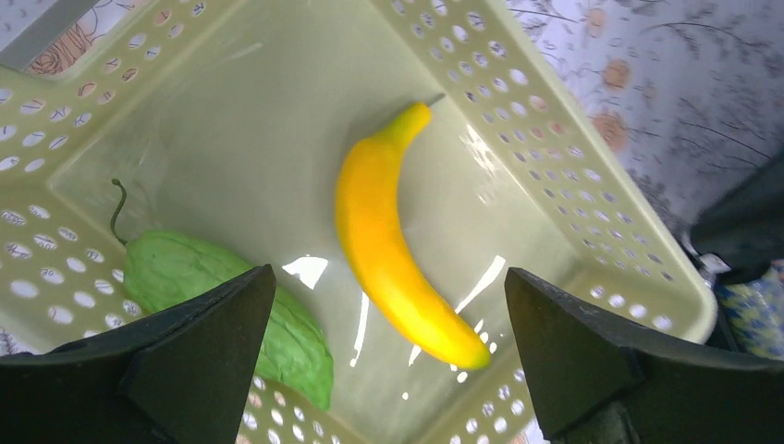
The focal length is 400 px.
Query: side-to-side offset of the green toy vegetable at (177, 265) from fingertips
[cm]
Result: 9.5 centimetres to the left.
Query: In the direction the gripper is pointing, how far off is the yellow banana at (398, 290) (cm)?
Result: 2.7 centimetres.
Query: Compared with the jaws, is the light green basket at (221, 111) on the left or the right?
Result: Left.
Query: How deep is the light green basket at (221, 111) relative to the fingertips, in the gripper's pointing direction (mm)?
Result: 100 millimetres.
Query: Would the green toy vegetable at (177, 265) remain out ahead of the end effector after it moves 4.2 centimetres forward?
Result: No.
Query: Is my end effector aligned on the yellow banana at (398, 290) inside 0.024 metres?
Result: No.
